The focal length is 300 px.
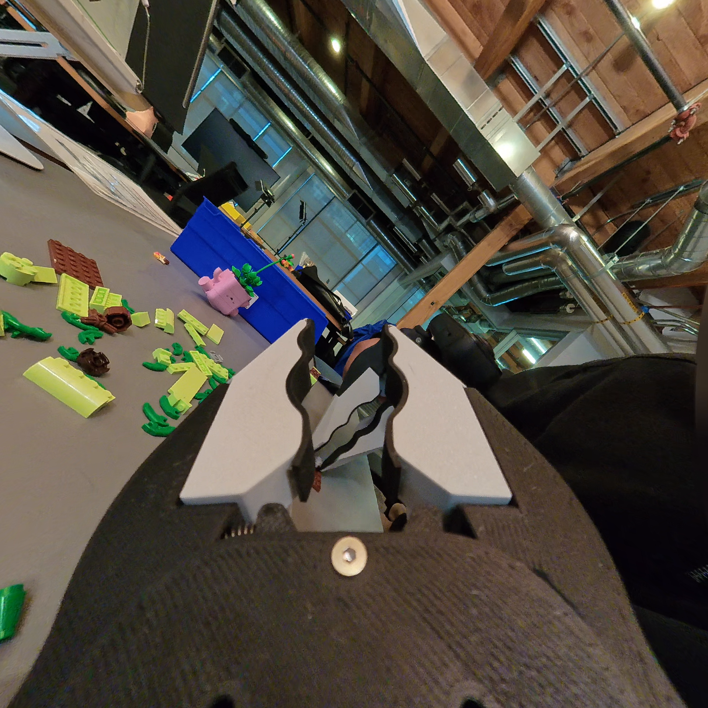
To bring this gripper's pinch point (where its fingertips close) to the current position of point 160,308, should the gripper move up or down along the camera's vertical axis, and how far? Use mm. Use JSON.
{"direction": "up", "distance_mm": 32}

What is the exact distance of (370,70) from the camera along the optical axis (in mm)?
3626

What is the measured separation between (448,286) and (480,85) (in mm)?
1584

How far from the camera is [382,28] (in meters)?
2.347

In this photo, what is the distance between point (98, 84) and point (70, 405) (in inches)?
97.81

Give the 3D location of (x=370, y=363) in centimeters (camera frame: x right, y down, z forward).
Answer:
(1.5, 0.9, 27.7)

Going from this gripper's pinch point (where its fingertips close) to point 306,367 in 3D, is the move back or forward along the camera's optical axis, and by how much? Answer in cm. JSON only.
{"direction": "back", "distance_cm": 4.9}

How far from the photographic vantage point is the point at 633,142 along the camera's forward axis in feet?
6.769

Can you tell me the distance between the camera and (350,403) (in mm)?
275

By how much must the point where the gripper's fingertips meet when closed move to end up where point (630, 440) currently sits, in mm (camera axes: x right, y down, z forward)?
(248, 92, 115)

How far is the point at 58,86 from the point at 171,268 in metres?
2.310

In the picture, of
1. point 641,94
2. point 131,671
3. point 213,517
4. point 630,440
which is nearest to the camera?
point 131,671

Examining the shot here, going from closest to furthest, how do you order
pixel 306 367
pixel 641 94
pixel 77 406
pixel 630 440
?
pixel 306 367
pixel 77 406
pixel 630 440
pixel 641 94

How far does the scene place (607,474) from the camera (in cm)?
26.2

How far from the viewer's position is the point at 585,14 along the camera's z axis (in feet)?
6.705

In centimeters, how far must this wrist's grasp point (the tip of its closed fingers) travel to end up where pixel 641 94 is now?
345.1

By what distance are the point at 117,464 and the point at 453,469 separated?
0.152m

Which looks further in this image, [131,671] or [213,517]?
[213,517]

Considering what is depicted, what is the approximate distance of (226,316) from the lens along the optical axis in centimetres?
44.8

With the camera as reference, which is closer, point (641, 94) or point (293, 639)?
point (293, 639)

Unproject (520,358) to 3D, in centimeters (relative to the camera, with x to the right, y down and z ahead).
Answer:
(248.7, 6.9, 444.7)

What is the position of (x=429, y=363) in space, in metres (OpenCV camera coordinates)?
(0.026, 0.003, 0.104)

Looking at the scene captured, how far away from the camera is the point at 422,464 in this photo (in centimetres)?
7.0

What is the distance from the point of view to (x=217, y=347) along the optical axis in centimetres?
33.5

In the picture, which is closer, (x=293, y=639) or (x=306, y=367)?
(x=293, y=639)

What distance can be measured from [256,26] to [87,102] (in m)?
3.818

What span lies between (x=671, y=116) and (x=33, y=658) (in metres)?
3.088
